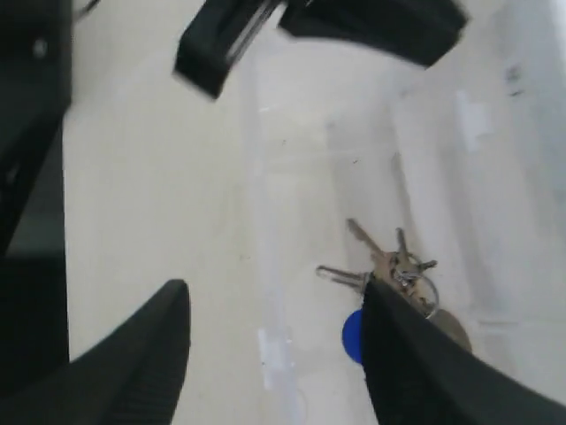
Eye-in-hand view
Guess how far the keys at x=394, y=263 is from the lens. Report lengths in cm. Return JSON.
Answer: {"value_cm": 35.9}
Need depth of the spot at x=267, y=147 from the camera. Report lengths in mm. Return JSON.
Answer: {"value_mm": 371}
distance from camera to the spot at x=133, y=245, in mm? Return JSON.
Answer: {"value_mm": 336}
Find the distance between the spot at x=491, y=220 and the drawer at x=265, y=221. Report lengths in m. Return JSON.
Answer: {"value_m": 0.197}
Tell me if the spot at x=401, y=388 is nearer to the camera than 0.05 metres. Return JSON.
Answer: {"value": false}
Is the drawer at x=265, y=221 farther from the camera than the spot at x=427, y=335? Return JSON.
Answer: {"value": true}
